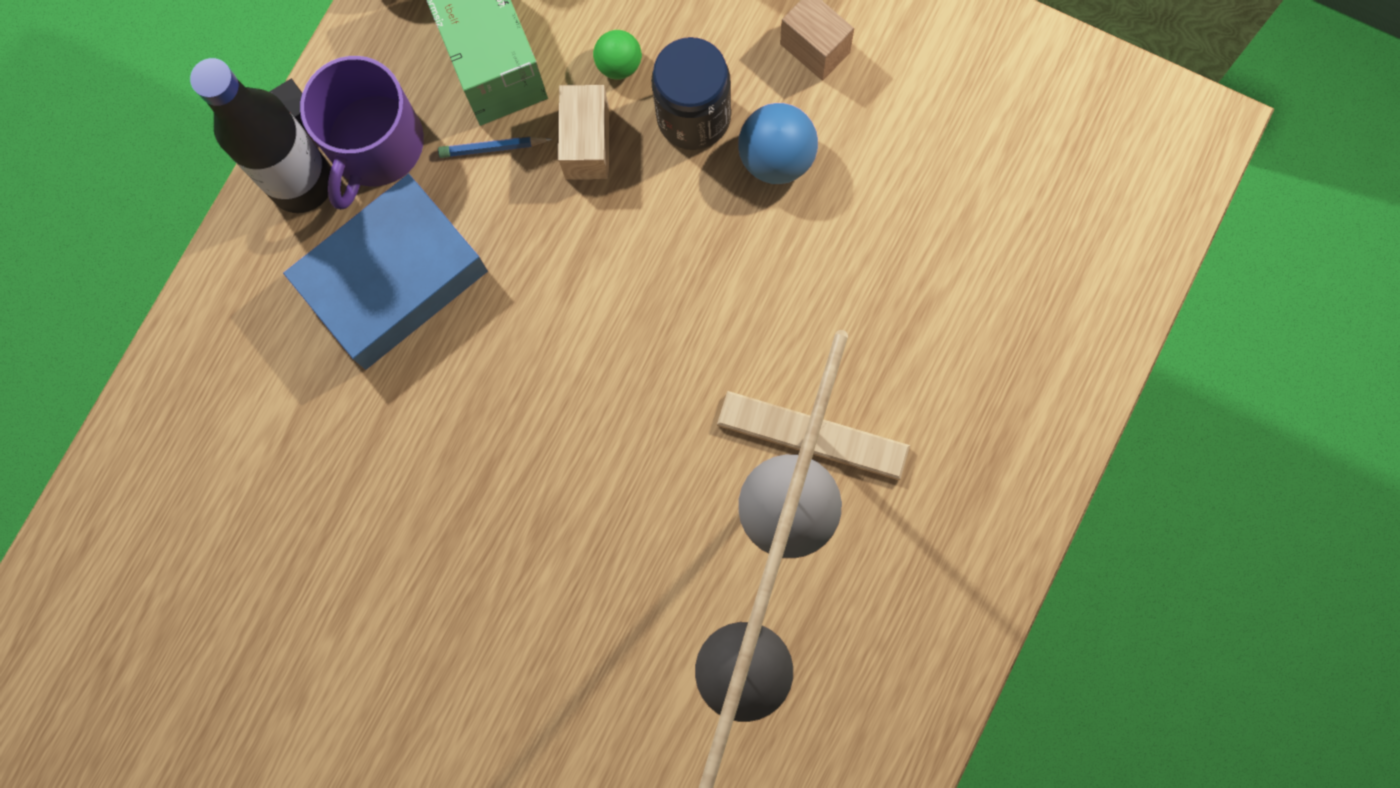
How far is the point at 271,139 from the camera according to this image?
1.20 metres

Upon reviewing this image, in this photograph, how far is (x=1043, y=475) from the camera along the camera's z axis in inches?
50.27

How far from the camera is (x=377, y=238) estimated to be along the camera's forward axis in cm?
128.3

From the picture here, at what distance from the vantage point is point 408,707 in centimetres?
125.4

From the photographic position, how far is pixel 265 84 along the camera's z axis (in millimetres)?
2231

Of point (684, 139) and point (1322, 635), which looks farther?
point (1322, 635)

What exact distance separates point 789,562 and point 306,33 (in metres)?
1.35

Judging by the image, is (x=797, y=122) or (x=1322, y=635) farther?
(x=1322, y=635)

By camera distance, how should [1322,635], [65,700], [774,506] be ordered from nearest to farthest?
[774,506] → [65,700] → [1322,635]

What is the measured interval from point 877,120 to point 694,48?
190 millimetres

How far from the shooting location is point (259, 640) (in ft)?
4.16

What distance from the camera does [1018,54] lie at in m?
1.35

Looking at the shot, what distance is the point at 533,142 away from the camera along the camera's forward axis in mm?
1336

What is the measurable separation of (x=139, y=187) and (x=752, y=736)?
1412 mm

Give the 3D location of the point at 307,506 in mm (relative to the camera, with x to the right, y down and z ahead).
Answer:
(-332, 95, 1288)

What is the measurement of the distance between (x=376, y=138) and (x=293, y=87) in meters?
0.08

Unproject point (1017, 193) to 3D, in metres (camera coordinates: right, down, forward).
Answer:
(0.276, -0.174, 1.324)

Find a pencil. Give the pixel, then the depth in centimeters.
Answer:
(490, 146), 133.5 centimeters
